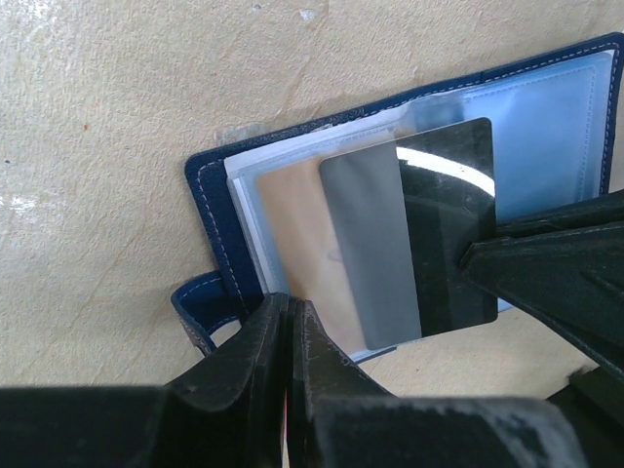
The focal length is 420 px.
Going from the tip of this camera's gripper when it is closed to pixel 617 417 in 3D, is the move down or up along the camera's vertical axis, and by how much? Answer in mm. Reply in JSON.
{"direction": "down", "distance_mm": 72}

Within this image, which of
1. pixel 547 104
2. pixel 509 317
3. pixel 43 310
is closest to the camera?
pixel 43 310

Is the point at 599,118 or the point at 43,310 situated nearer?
the point at 43,310

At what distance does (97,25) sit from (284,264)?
8.7 cm

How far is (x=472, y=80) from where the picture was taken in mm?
142

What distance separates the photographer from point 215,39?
0.115 m

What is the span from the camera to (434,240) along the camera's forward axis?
0.490 feet

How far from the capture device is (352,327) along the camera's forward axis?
16.0cm

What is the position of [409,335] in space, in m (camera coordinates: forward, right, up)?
(0.165, 0.038, -0.040)

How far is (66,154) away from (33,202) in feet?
0.055

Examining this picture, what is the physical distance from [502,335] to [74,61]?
0.683ft

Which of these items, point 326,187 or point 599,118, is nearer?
point 326,187

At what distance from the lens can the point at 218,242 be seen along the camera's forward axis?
13.6cm

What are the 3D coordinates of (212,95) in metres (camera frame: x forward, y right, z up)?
(0.120, -0.029, 0.040)

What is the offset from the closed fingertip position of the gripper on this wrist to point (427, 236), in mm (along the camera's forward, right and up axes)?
(0, 48, 24)

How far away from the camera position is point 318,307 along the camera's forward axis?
0.507 feet

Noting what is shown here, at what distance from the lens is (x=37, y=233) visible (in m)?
0.120

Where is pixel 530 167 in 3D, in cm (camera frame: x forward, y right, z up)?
(15.6, 8.2, 2.5)

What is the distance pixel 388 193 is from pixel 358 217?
0.013 metres

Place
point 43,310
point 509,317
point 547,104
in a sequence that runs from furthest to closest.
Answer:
point 509,317 → point 547,104 → point 43,310

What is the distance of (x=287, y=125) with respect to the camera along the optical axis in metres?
0.131

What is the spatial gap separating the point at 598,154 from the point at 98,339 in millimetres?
197

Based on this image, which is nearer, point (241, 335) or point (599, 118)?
point (241, 335)

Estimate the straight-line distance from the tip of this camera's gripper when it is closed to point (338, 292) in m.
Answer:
0.019

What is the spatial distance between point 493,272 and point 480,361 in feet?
0.296

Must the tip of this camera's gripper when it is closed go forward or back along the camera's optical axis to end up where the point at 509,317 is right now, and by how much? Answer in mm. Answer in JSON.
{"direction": "forward", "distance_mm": 56}

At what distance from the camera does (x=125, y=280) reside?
13.4 cm
